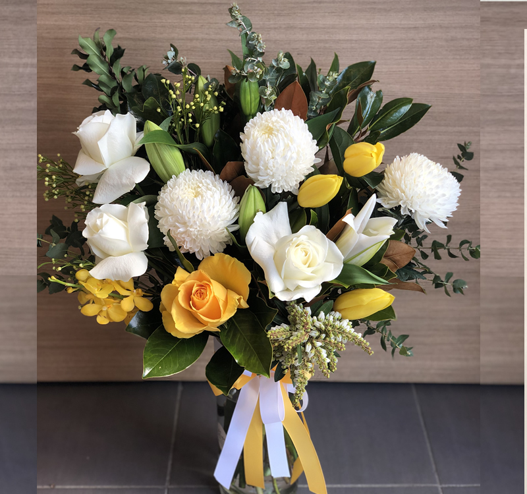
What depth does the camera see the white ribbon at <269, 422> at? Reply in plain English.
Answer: As far as I can tell, the white ribbon at <269, 422> is 102 centimetres from the camera.
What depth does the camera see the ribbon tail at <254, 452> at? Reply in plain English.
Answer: As far as I can tell, the ribbon tail at <254, 452> is 104 centimetres from the camera.
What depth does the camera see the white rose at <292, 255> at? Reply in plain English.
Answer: As far as I can tell, the white rose at <292, 255> is 81 centimetres from the camera.
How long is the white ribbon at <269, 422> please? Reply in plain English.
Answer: A ruler laid along the white ribbon at <269, 422> would read about 18 centimetres.
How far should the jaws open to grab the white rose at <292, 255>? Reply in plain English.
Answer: The real-world width of the white rose at <292, 255> is close to 11 centimetres.
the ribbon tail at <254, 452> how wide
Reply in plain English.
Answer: In reality, the ribbon tail at <254, 452> is 3 centimetres wide.
